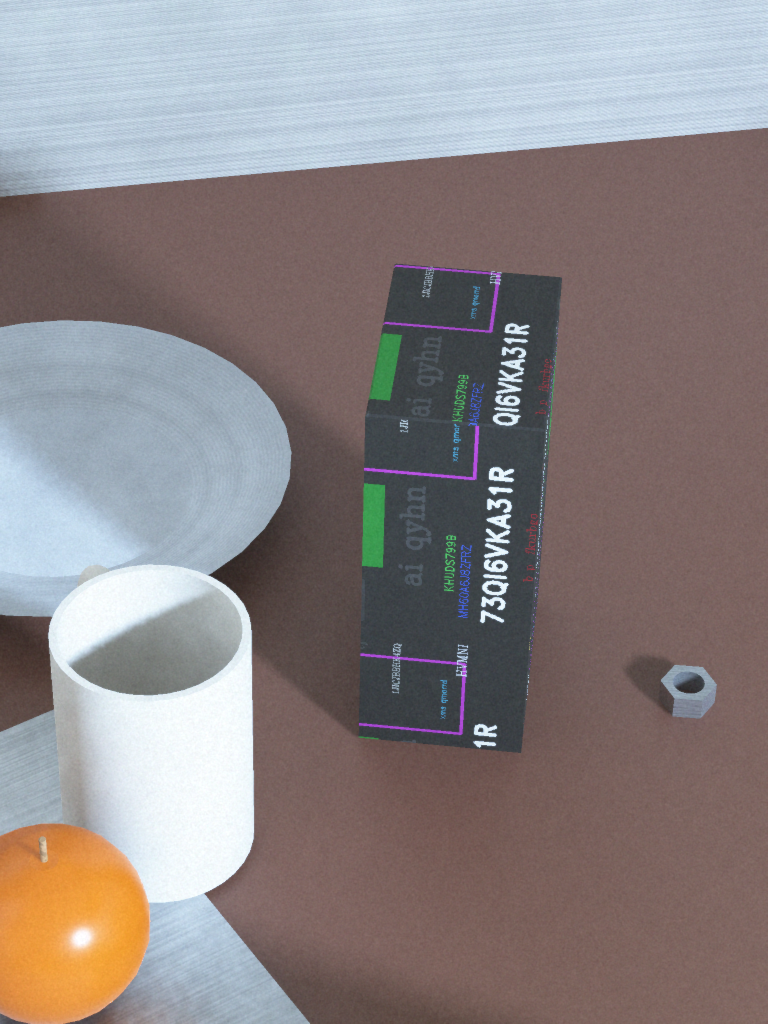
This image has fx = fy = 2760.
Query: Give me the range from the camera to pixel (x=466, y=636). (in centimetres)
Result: 103.5
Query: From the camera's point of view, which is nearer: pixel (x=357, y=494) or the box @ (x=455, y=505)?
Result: box @ (x=455, y=505)
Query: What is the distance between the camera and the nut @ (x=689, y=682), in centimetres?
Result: 109.8
